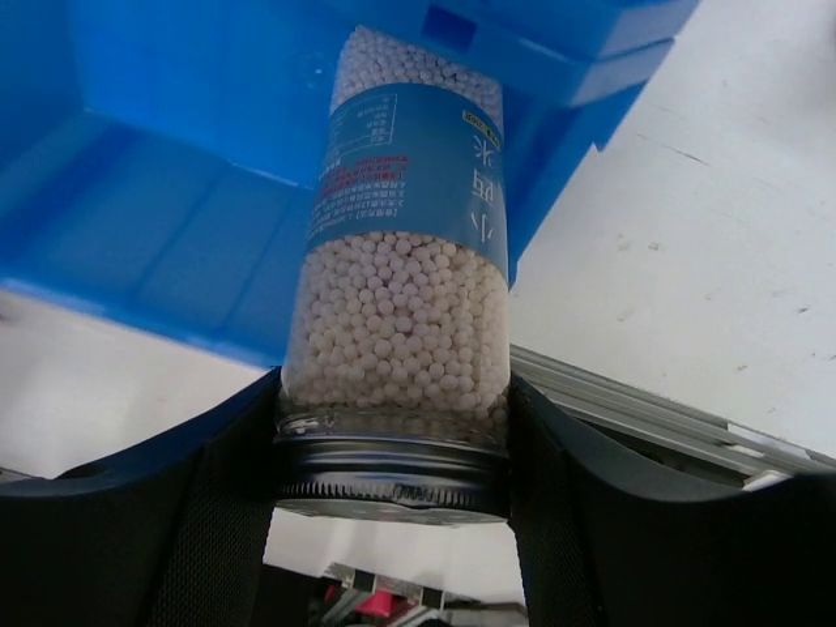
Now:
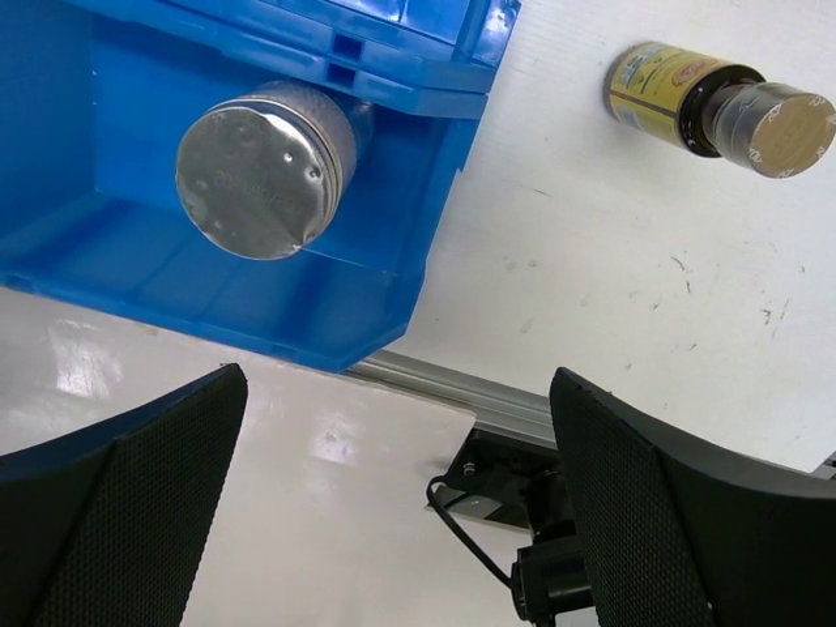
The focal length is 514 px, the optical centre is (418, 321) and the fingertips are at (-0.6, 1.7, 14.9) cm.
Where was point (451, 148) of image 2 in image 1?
[591, 116]
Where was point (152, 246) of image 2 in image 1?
[159, 205]
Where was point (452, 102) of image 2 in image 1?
[626, 67]
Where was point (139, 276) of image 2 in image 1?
[142, 257]
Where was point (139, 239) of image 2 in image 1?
[143, 194]
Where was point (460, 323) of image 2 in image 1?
[544, 303]
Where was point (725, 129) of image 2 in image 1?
out of view
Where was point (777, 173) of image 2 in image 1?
out of view
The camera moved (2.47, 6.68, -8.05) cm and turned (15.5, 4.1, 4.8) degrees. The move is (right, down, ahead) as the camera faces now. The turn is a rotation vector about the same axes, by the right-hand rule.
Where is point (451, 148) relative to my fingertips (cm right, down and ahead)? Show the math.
In image 1: (591, 116)
Lens distortion: small
Corrected for the turn = (591, 116) rotated by (-15.5, -4.1, -4.8) degrees = (530, 256)
Parallax in y = 256 - 148 = 108 px
Pixels from centre = 256 - 321 = -65 px
Depth = (focal length * move down - pixels from centre * move ahead) / parallax = (514 * 6.68 - (-65) * (-8.05)) / 108 = (3433.52 - 523.25) / 108 = 2910.27 / 108 = 26.9 cm
Right of the camera = (x - centre x) * depth / focal length = (451 - 418) * 26.9 / 514 = 1.7 cm
Down from the camera = (y - centre y) * depth / focal length = (148 - 321) * 26.9 / 514 = -9.1 cm
From the fingertips = (right, down, depth) - fingertips = (1.7, -9.1, 26.9) - (-0.6, 1.7, 14.9) = (2.3, -10.8, 12.0) cm
Between the fingers? no
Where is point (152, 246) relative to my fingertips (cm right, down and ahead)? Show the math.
In image 1: (159, 205)
Lens distortion: small
Corrected for the turn = (159, 205) rotated by (-15.5, -4.1, -4.8) degrees = (113, 368)
Parallax in y = 368 - 246 = 122 px
Pixels from centre = 368 - 321 = 47 px
Depth = (focal length * move down - pixels from centre * move ahead) / parallax = (514 * 6.68 - 47 * (-8.05)) / 122 = (3433.52 - (-378.35)) / 122 = 3811.87 / 122 = 31.2 cm
Right of the camera: about -16.3 cm
Down from the camera: about -4.6 cm
From the fingertips = (right, down, depth) - fingertips = (-16.3, -4.6, 31.2) - (-0.6, 1.7, 14.9) = (-15.7, -6.3, 16.3) cm
Between the fingers? no
